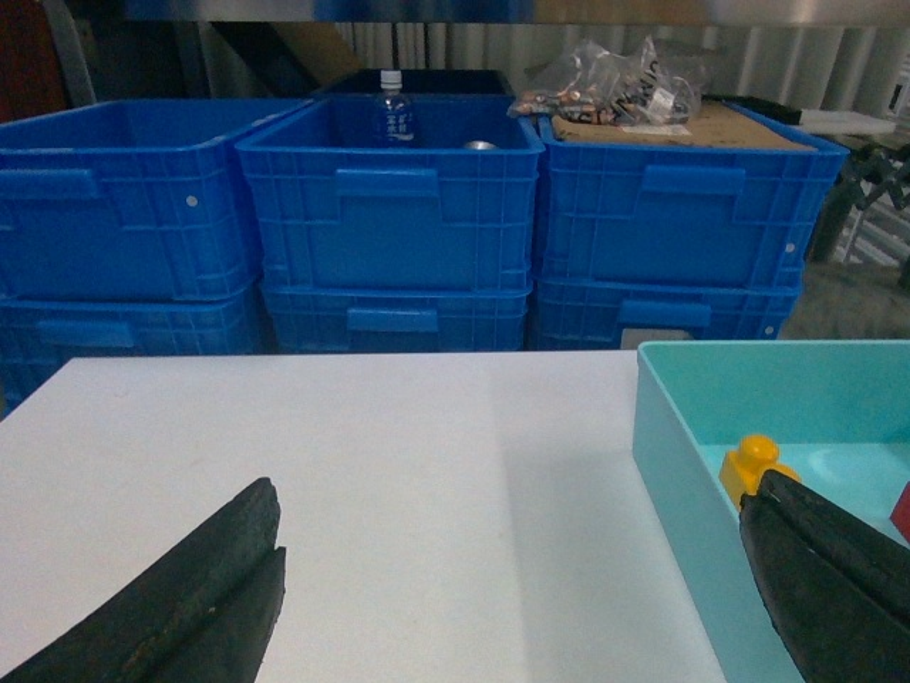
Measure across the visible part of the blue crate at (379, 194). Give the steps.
Real size ≈ 28.9 cm
Edge pixels: (253, 194), (533, 194)
Apparent size = 533 − 253 = 280 px
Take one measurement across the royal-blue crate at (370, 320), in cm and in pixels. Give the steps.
Real size ≈ 29.2 cm
Edge pixels: (272, 320), (523, 320)
Apparent size = 523 − 272 = 251 px
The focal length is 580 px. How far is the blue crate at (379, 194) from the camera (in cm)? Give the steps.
Depth = focal length × real size ÷ apparent size = 580 × 28.9 ÷ 280 = 59.9 cm
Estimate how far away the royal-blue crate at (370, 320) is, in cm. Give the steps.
Depth = focal length × real size ÷ apparent size = 580 × 29.2 ÷ 251 = 67.5 cm
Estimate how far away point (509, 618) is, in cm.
35.1
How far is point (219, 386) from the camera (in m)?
0.57
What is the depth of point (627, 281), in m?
0.68
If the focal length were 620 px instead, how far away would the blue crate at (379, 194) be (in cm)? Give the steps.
Depth = focal length × real size ÷ apparent size = 620 × 28.9 ÷ 280 = 64.0 cm
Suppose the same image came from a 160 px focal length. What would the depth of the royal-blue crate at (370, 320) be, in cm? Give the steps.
Depth = focal length × real size ÷ apparent size = 160 × 29.2 ÷ 251 = 18.6 cm
